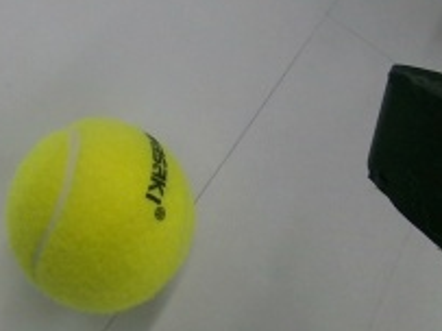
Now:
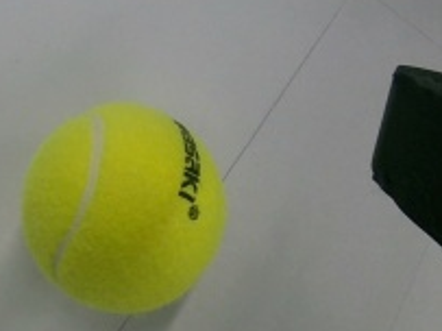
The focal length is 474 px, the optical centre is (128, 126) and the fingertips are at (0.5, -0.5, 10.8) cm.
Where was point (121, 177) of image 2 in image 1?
[93, 180]
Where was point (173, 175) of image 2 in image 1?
[140, 179]
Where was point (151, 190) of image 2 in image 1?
[120, 192]
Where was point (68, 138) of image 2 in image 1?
[48, 147]
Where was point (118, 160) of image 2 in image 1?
[91, 165]
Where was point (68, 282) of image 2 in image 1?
[45, 278]
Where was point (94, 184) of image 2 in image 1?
[69, 187]
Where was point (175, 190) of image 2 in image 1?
[142, 193]
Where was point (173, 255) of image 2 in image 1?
[141, 253]
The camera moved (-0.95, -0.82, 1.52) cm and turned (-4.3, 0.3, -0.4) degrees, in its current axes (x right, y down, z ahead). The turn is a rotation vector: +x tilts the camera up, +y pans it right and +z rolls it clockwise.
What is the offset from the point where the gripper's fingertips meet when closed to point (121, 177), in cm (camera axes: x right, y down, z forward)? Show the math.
Same point in image 1: (93, 180)
Lens distortion: small
With the camera's turn undone = (93, 180) rotated by (4.3, -0.3, 0.4) degrees = (90, 144)
Disparity in y = 144 - 177 = -33 px
Pixels from centre = 144 - 126 = 18 px
Depth = (focal length × move down - pixels from centre × move ahead) / disparity = (474 × (-0.82) - 18 × 1.52) / (-33) = (-388.68 - 27.36) / (-33) = -416.04 / (-33) = 12.6 cm
Right of the camera = (x - centre x) × depth / focal length = (121 - 128) × 12.6 / 474 = -0.2 cm
Down from the camera = (y - centre y) × depth / focal length = (177 - 126) × 12.6 / 474 = 1.4 cm
Offset = (right, down, depth) - fingertips = (-0.2, 1.4, 12.6) - (0.5, -0.5, 10.8) = (-0.7, 1.9, 1.8) cm
Between the fingers? no
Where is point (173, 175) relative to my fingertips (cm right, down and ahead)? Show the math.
Same point in image 1: (140, 179)
Lens distortion: small
With the camera's turn undone = (140, 179) rotated by (4.3, -0.3, 0.4) degrees = (137, 143)
Disparity in x = 137 - 173 = -36 px
Pixels from centre = 137 - 128 = 9 px
Depth = (focal length × move right - pixels from centre × move ahead) / disparity = (474 × (-0.95) - 9 × 1.52) / (-36) = (-450.3 - 13.68) / (-36) = -463.98 / (-36) = 12.9 cm
Right of the camera = (x - centre x) × depth / focal length = (173 - 128) × 12.9 / 474 = 1.2 cm
Down from the camera = (y - centre y) × depth / focal length = (175 - 126) × 12.9 / 474 = 1.3 cm
Offset = (right, down, depth) - fingertips = (1.2, 1.3, 12.9) - (0.5, -0.5, 10.8) = (0.7, 1.8, 2.1) cm
Between the fingers? no
